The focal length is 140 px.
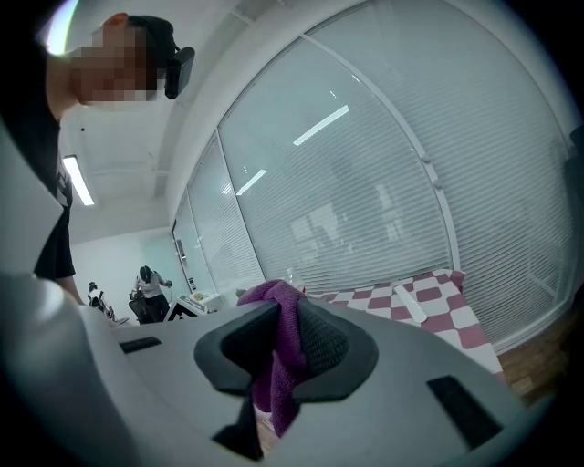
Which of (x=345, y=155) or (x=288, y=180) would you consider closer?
(x=345, y=155)

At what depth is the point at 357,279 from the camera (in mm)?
628

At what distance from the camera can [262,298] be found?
108 mm

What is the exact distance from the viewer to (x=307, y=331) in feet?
0.284

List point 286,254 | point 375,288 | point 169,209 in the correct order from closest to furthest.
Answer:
point 375,288
point 286,254
point 169,209

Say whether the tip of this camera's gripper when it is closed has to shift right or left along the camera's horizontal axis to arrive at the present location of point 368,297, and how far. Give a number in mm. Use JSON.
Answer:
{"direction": "right", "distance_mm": 331}

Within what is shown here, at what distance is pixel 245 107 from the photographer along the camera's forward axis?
861 mm

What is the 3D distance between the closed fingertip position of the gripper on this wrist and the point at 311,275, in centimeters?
71.8

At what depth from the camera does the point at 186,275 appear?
9.460ft

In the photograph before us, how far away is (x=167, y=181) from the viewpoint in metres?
2.365

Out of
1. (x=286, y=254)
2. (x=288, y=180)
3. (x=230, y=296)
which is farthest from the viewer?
(x=230, y=296)

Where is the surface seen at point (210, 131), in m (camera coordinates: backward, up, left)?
(-1.140, 1.038, 0.837)

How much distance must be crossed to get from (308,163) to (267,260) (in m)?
0.690

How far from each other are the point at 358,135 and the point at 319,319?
2.342 ft

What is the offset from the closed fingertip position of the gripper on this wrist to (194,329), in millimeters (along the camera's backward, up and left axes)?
(57, 6, 38)

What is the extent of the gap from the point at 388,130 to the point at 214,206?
1.475 m

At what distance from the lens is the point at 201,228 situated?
5.258 ft

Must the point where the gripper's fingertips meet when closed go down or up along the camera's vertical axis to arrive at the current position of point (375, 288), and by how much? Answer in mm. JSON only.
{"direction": "down", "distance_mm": 206}

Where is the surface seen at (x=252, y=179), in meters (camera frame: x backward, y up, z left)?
(-0.929, 0.367, 0.270)

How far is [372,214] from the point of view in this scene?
55.0 cm

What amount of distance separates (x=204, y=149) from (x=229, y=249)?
3.804 feet

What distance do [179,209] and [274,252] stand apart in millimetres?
2430

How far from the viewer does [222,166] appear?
1127mm

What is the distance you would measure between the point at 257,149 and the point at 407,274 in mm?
1120

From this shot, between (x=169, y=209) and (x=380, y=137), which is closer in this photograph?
(x=380, y=137)

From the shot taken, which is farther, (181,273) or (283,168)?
(181,273)

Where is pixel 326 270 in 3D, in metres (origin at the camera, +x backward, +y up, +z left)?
(-0.723, -0.218, -0.197)
